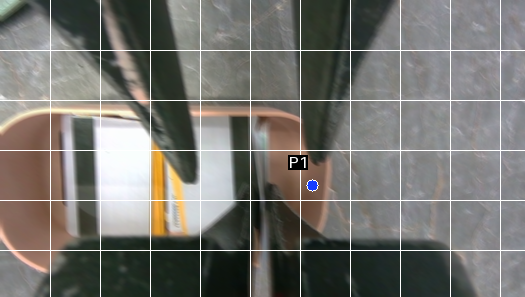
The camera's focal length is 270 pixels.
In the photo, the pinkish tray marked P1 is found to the right of the gripper.
